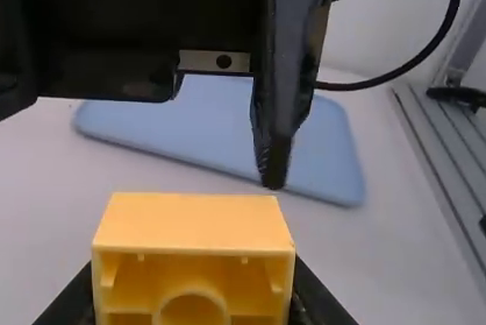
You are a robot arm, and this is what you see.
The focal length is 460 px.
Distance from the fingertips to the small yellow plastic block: 2.7 cm.
